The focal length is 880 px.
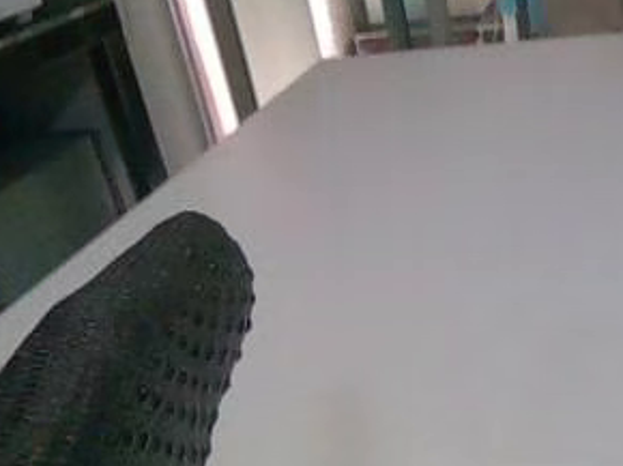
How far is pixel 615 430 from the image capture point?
0.270 metres

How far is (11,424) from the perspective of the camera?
2.82 inches

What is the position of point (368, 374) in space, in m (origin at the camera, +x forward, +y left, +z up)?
(0.335, -0.022, -0.054)

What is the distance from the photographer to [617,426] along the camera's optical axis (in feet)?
0.890

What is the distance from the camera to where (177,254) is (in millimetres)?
85

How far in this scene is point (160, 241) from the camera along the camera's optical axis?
0.287 ft

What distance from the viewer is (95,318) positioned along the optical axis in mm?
77

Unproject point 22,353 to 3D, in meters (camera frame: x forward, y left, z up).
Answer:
(0.077, 0.024, -0.010)

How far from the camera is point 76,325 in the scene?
77mm

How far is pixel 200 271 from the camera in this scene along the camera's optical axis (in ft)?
0.288

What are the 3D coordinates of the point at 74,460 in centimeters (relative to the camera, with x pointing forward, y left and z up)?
(7.0, 1.8, -1.7)

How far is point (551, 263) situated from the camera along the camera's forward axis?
376mm
